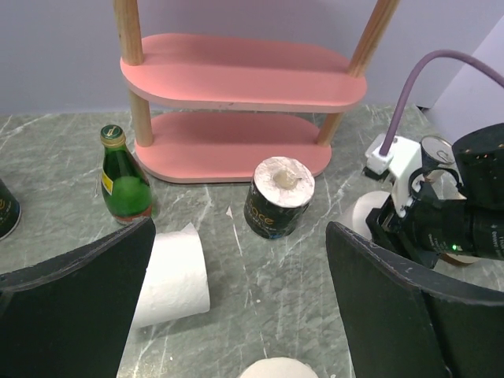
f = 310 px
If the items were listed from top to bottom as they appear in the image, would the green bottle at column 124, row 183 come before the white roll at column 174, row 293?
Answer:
yes
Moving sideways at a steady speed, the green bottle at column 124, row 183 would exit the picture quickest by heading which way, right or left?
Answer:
left
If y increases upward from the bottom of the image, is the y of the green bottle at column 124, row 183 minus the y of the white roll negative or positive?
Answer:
positive
